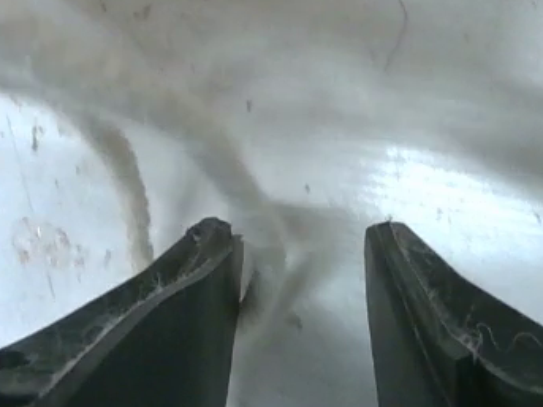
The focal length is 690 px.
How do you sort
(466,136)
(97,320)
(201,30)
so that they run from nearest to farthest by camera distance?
(97,320), (466,136), (201,30)

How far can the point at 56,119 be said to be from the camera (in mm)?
178

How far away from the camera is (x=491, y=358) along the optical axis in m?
0.07

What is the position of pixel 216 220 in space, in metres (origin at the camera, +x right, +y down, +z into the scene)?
(-0.011, 0.003, 0.141)

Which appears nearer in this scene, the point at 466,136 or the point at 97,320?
the point at 97,320

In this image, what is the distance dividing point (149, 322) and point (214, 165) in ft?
0.26

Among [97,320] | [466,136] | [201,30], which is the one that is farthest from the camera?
[201,30]

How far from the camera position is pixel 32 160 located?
0.18 metres

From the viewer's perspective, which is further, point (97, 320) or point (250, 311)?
point (250, 311)

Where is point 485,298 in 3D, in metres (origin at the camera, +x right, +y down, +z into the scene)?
(0.030, 0.013, 0.096)

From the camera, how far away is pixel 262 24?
6.53 inches

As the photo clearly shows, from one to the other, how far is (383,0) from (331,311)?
0.07m

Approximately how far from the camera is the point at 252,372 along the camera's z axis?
158 millimetres

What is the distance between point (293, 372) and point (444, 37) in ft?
0.27

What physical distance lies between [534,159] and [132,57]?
0.329 ft

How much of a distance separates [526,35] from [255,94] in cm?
6.4

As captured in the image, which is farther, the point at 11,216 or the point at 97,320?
the point at 11,216

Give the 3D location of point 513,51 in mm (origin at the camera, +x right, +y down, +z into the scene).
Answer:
(54, -34, 149)

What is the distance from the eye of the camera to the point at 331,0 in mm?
161

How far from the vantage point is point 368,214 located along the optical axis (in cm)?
15.4

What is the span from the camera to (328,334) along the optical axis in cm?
15.4

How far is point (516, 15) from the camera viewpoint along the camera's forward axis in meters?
0.15
